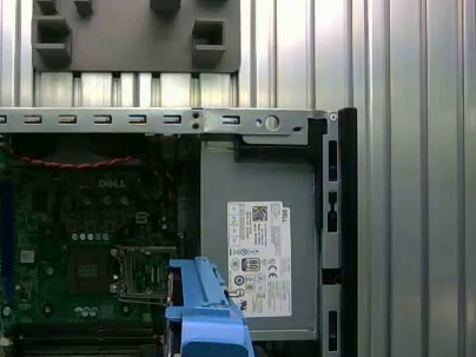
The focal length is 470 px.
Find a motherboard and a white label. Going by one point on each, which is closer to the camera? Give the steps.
Motherboard: pixel (79, 253), depth ≈ 44.4 cm
White label: pixel (258, 258), depth ≈ 31.2 cm
Compare the depths: 31.2 < 44.4
Answer: white label
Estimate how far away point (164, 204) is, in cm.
44.8
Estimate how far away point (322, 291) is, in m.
0.306
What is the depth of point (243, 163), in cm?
31.3
